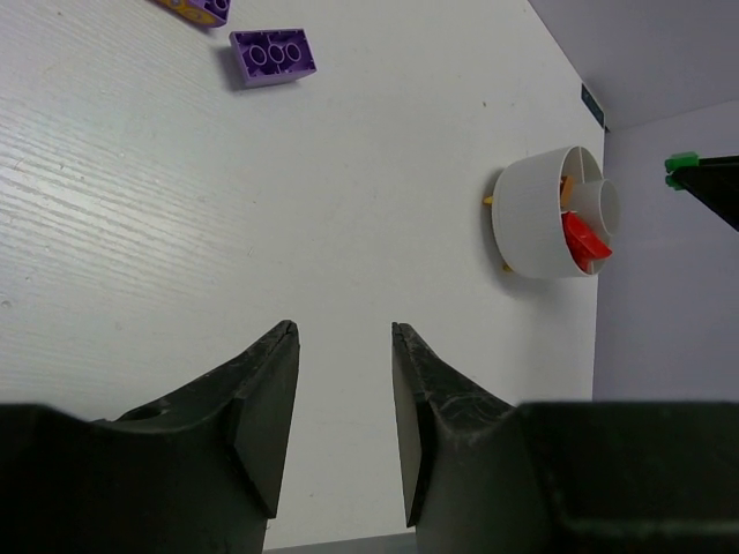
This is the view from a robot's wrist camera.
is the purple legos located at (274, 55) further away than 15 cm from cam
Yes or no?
yes

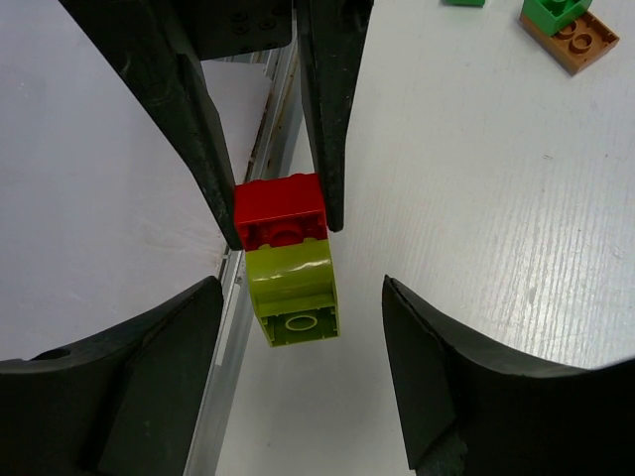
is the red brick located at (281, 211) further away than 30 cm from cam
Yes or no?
no

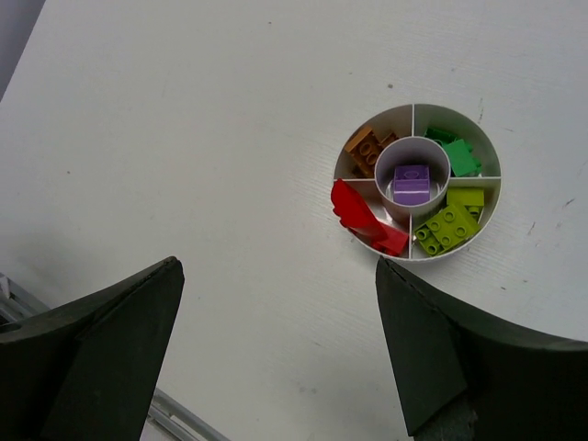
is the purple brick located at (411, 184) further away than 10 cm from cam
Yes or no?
yes

